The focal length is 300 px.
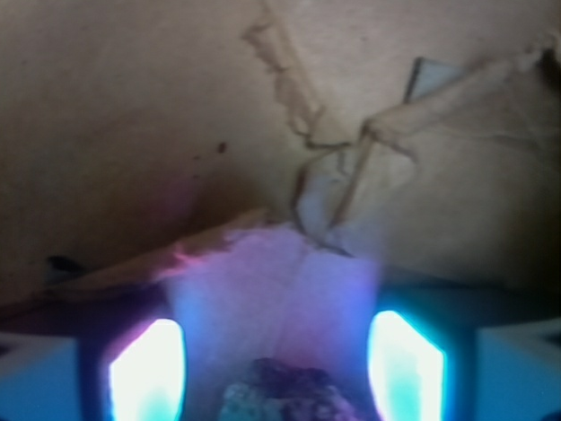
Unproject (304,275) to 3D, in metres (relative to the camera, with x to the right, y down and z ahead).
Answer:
(0.005, 0.013, 0.062)

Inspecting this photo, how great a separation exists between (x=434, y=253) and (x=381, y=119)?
3.0 cm

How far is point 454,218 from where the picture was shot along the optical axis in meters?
0.060

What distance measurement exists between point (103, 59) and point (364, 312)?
7.0cm

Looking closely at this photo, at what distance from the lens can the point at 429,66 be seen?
53 millimetres

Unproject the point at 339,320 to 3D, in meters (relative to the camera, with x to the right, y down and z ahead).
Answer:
(0.013, 0.024, 0.065)

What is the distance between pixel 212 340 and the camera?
64mm

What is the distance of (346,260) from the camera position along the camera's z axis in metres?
0.061

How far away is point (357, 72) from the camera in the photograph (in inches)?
2.10

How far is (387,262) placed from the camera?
0.204 feet

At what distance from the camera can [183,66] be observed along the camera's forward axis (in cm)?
4.9

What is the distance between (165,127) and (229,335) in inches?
1.77

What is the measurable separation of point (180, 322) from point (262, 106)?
0.048m

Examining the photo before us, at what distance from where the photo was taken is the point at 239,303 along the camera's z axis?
62 mm

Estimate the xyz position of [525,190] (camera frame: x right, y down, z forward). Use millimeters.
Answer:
(50, -4, 59)

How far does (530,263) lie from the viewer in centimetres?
6.4

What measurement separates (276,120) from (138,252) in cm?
3.7
